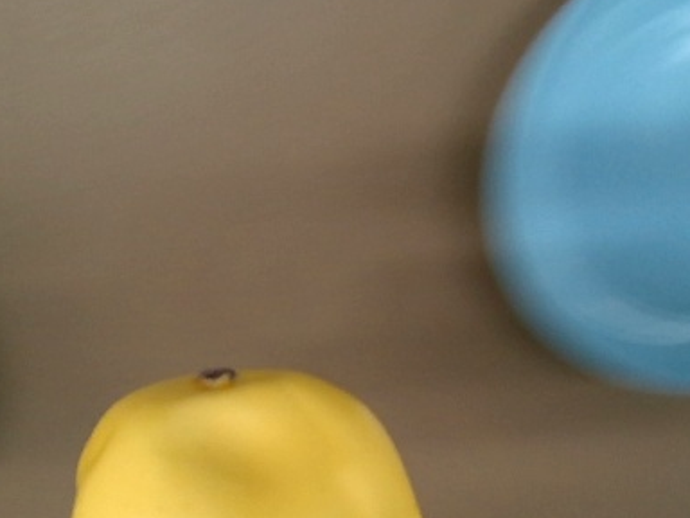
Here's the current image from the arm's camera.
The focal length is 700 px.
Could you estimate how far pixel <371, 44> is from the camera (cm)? 31 cm
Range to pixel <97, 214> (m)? 0.34 m
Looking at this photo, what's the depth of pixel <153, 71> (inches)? 13 in
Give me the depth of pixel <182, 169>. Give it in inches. 13 in
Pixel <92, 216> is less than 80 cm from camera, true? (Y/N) Y
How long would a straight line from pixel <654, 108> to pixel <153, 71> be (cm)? 22 cm
